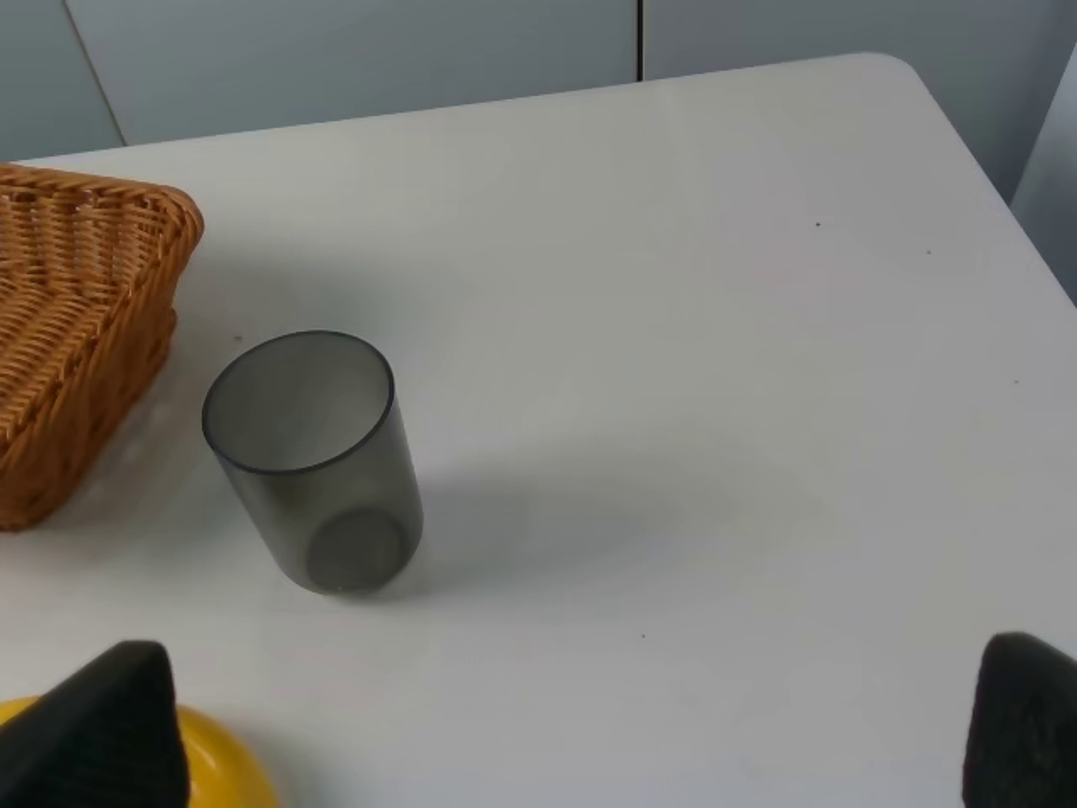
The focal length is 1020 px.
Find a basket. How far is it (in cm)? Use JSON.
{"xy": [95, 248], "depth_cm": 50.4}
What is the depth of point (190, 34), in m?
0.704
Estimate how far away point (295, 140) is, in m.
0.632
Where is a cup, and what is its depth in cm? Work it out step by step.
Location: (300, 416)
Opposite edges: (283, 337), (339, 592)
Apparent size = sqrt((339 - 283)^2 + (592 - 337)^2) = 261 px
Real size: about 10.3 cm
Distance = focal length * real size / apparent size = 1020 * 10.3 / 261 = 40.3 cm
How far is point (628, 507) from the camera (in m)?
0.443
